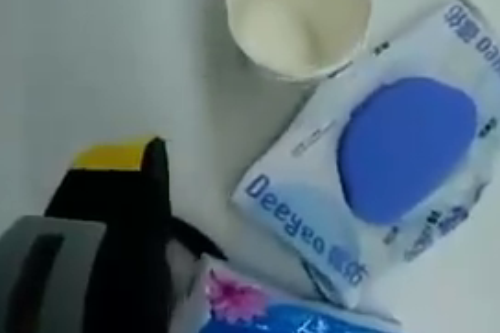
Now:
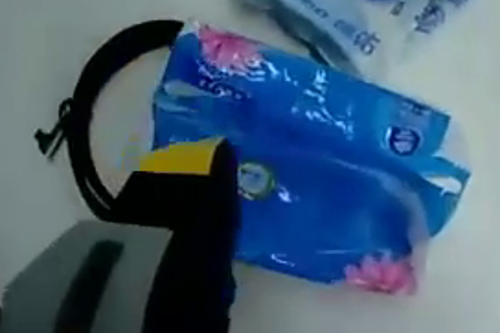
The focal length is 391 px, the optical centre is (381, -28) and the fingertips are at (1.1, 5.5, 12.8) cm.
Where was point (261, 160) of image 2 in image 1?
out of view
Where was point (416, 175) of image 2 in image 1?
out of view
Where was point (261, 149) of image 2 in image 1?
out of view
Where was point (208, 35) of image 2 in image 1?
[219, 292]
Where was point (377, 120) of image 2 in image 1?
out of view
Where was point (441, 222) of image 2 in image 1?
out of view
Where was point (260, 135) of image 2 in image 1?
out of view
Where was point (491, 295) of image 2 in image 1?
out of view
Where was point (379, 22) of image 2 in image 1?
[370, 251]
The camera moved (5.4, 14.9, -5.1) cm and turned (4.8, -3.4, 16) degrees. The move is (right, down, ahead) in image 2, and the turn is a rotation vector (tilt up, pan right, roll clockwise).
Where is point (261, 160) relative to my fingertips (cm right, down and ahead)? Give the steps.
Match in image 1: out of view, so can't triangulate
Depth: about 13.4 cm
Right of the camera: about -4.6 cm
Down from the camera: about 7.3 cm
Offset = (right, down, depth) - fingertips = (-4.6, 7.3, 13.4) - (1.1, 5.5, 12.8) = (-5.7, 1.8, 0.6) cm
Between the fingers? no
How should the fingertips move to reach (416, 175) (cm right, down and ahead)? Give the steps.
Match in image 1: out of view, so can't triangulate
Depth: about 13.4 cm
Right of the camera: about 1.3 cm
Down from the camera: about 7.7 cm
Offset = (right, down, depth) - fingertips = (1.3, 7.7, 13.4) - (1.1, 5.5, 12.8) = (0.2, 2.2, 0.6) cm
Between the fingers? no
